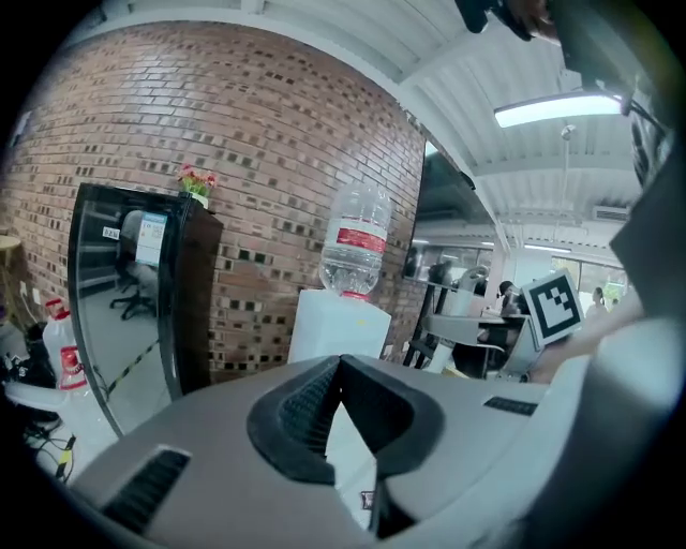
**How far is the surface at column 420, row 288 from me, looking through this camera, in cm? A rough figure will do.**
Roughly 144 cm.

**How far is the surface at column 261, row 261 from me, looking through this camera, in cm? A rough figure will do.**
Roughly 74 cm.

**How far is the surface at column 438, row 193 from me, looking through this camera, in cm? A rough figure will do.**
Roughly 73 cm.

